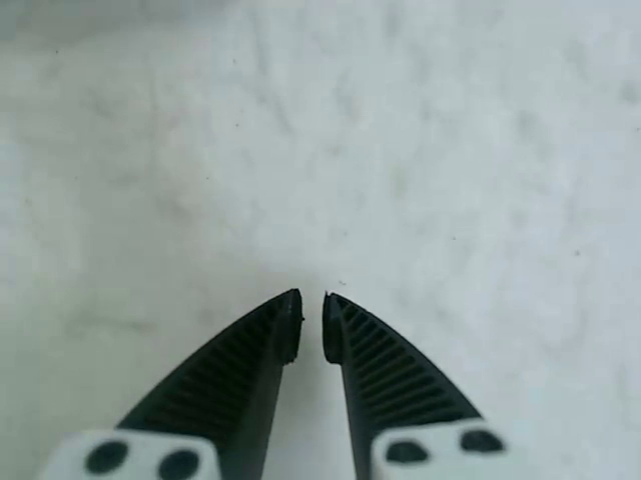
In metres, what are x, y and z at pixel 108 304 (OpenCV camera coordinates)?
(-0.070, 0.020, 0.144)

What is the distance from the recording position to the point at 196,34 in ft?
0.505

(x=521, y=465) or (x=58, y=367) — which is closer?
(x=521, y=465)

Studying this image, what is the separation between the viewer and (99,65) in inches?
6.07

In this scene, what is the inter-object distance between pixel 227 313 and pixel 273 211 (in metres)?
0.035

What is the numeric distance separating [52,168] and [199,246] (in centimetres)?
5.7

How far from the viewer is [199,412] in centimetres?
8.8

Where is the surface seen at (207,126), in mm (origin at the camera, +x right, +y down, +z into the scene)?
(-40, -38, 150)

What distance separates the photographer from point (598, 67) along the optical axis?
0.146m

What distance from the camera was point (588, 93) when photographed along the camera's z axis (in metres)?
0.145

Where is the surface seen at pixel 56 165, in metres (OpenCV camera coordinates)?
(-0.091, -0.025, 0.150)

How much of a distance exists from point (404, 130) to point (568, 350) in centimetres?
8.4

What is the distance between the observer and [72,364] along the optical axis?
0.142 metres

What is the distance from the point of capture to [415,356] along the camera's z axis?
10.2 centimetres

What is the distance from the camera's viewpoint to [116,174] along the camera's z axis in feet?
0.489

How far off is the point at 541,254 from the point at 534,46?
0.068 meters

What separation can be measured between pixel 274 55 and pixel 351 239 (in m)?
0.067

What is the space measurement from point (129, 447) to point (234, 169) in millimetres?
93

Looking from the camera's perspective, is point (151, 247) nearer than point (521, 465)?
No

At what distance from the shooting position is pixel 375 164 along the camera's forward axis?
0.476 feet
